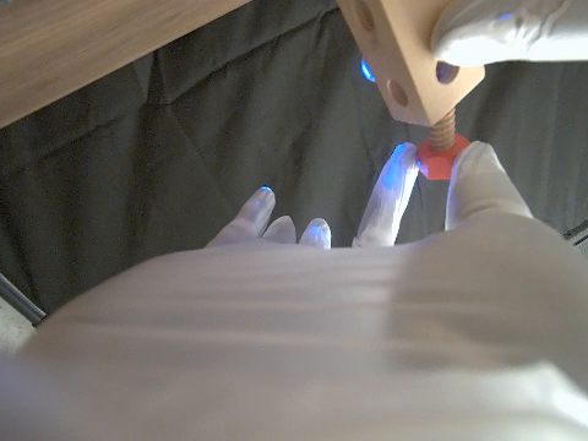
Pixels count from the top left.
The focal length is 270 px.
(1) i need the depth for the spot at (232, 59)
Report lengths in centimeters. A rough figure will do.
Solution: 44 centimeters.
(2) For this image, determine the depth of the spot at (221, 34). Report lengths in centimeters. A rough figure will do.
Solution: Approximately 43 centimeters.
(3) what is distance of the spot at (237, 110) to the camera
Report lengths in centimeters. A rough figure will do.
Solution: Depth: 47 centimeters.
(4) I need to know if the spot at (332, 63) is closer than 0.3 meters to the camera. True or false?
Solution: False
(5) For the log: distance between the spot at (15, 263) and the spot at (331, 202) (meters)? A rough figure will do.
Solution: I get 0.54 meters.
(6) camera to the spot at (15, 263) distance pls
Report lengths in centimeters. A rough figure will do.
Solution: Roughly 50 centimeters.
